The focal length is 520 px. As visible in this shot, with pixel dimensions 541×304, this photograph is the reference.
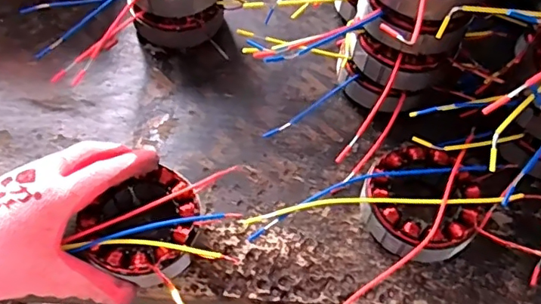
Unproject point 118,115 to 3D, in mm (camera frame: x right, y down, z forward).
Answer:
(-134, -33, 453)

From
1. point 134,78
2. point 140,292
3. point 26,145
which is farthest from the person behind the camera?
point 134,78

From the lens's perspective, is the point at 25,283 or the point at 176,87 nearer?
the point at 25,283

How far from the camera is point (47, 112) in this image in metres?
0.446

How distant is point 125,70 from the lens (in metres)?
0.480

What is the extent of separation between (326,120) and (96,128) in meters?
0.200

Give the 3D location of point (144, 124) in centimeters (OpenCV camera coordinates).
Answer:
(-10.9, -2.3, 44.5)

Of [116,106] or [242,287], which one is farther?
[116,106]

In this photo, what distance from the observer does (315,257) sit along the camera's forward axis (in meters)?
0.389

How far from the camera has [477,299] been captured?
14.73 inches

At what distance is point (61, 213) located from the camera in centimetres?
32.1

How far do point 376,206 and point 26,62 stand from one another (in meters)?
0.342

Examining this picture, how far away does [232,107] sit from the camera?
46.1 cm

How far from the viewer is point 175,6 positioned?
449mm

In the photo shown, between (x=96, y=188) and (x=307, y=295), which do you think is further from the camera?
(x=307, y=295)

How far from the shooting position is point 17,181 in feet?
1.049

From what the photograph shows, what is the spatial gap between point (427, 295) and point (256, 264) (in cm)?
12.7

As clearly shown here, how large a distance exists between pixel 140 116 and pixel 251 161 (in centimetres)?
10.6

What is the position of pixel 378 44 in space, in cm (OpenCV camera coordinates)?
(8.5, -8.4, 40.7)

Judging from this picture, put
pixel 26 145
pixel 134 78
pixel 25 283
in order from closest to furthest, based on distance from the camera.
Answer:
pixel 25 283
pixel 26 145
pixel 134 78

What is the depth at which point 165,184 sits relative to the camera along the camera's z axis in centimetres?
37.9

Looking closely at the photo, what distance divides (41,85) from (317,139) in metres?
0.252

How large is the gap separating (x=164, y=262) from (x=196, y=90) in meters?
0.180
